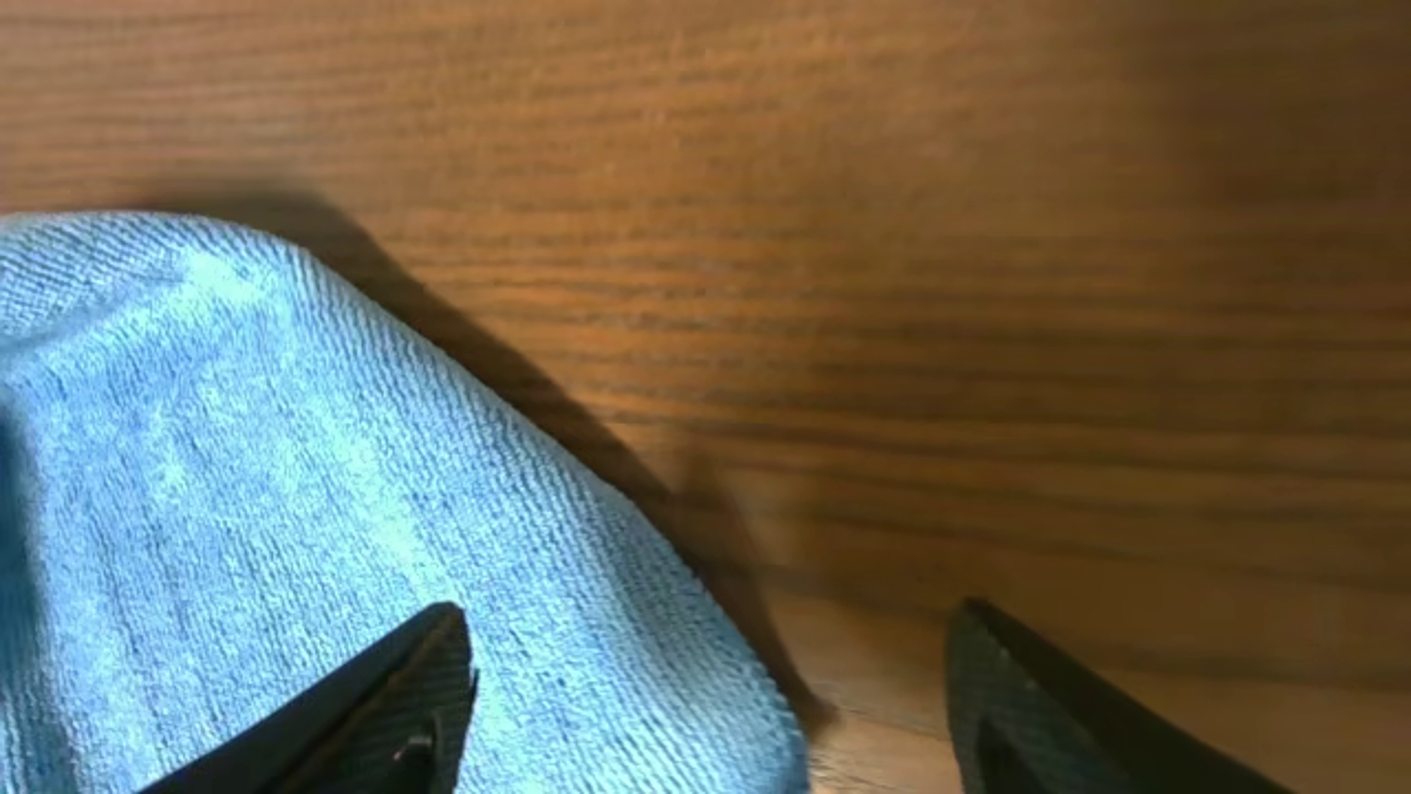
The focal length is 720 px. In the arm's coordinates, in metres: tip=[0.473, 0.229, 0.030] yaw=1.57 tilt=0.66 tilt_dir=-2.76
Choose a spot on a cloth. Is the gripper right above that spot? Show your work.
Cloth: at (276, 484)
Where the gripper would land: (756, 621)
Error right in the image: about -0.111 m
Error up in the image: about 0.026 m
Image right, in the arm's axes = (cos(yaw), sin(yaw)) = (cos(1.57), sin(1.57)) = (0.001, 1.000)
Image up, in the arm's axes = (-sin(yaw), cos(yaw)) = (-1.000, 0.001)
Move = error right * image right + error up * image up = -0.111 * (0.001, 1.000) + 0.026 * (-1.000, 0.001) = (-0.026, -0.111) m
New position = tip + move = (0.473, 0.229) + (-0.026, -0.111) = (0.447, 0.118) m
Length of the move = sqrt((-0.026)^2 + (-0.111)^2) = 0.114 m
Lined up (within 0.02 m)? 0.114 >= 0.02, so no
